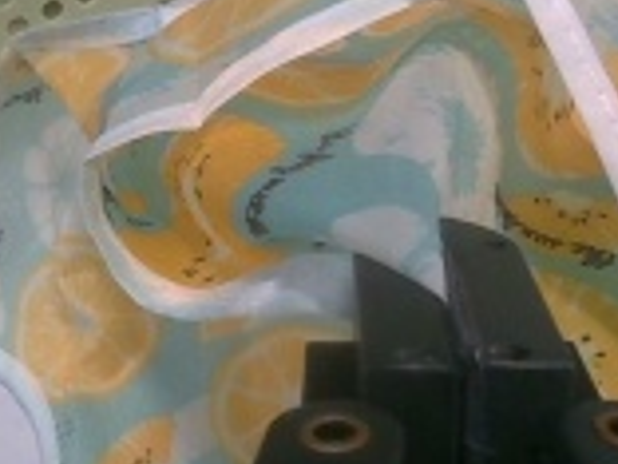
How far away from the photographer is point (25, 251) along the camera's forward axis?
11.16 inches

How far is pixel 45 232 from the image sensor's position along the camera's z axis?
0.283 meters

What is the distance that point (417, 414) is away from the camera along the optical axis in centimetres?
8.0

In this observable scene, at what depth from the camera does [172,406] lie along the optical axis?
254mm

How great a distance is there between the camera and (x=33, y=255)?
0.283 metres

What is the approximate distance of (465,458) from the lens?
0.261 feet
